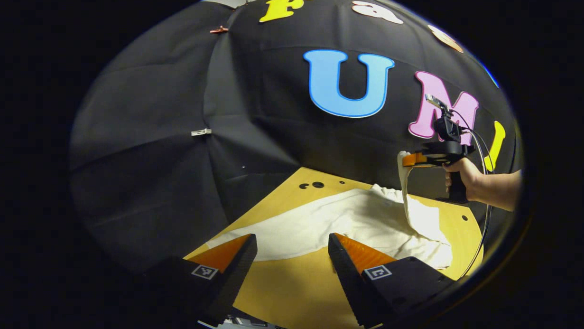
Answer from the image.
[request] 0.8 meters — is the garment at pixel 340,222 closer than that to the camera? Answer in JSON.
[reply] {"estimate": true}
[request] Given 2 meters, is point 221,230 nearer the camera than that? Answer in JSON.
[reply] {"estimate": true}
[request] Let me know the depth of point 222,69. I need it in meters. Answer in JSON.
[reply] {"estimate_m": 0.55}
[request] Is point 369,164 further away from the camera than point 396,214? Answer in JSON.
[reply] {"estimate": true}
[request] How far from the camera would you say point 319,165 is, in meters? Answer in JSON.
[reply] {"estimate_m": 0.74}
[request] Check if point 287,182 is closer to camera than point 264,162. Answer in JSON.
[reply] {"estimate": true}
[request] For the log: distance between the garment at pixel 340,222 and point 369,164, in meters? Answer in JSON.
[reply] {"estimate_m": 0.33}
